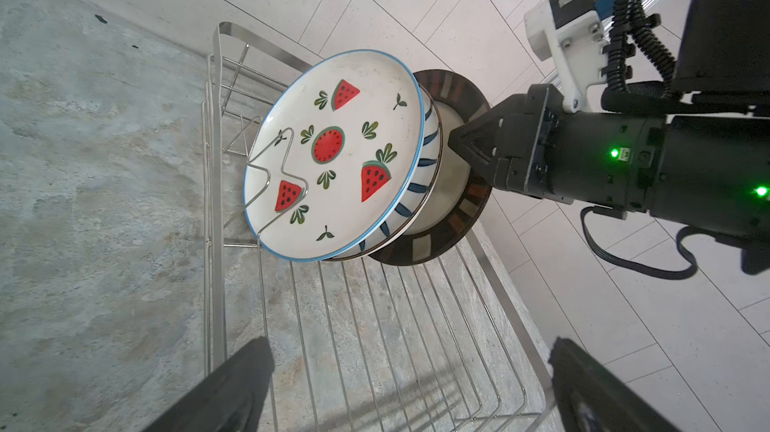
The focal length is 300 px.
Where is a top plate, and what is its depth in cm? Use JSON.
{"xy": [337, 148], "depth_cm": 29.1}
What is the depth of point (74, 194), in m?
0.22
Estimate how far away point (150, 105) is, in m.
0.31
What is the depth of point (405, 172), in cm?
24.1
